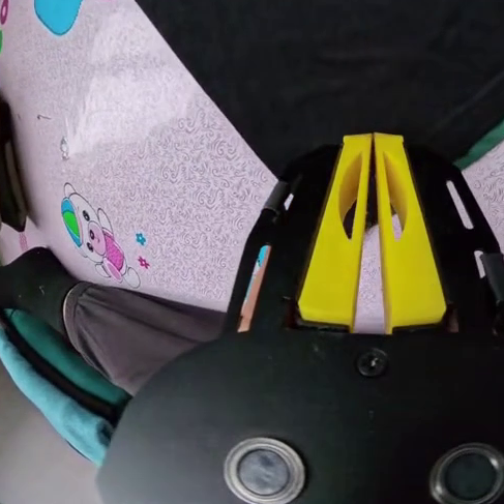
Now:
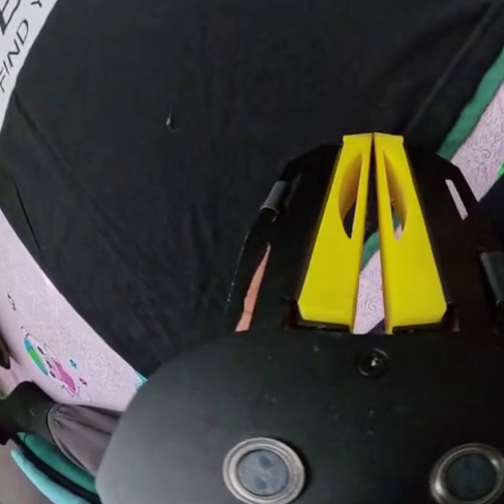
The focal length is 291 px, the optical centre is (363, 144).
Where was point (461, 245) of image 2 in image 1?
on the gripper
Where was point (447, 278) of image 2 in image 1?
on the gripper
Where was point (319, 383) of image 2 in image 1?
on the gripper
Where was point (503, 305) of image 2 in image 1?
on the gripper
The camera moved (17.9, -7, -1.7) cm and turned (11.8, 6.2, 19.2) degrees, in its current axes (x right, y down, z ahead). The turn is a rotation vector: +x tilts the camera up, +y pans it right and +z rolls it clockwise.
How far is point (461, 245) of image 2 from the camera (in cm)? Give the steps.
Match in image 1: it moves with the camera, so can't triangulate
Estimated depth ≈ 7.7 cm
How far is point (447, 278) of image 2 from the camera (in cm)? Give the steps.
Match in image 1: it moves with the camera, so can't triangulate
Estimated depth ≈ 6.8 cm
